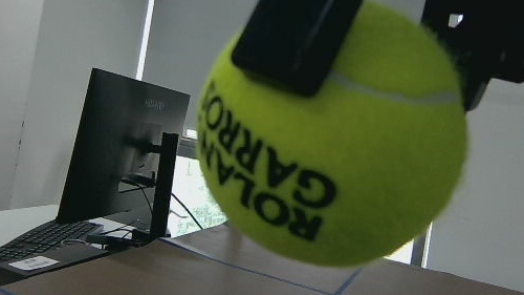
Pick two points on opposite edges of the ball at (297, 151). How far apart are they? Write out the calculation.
True span ≈ 5.9 cm
Edge pixels: (205, 178), (461, 105)
Apparent span = √((461 − 205)² + (178 − 105)²) = 266 px
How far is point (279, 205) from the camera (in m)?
0.099
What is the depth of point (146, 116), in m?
1.173
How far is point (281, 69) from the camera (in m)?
0.096
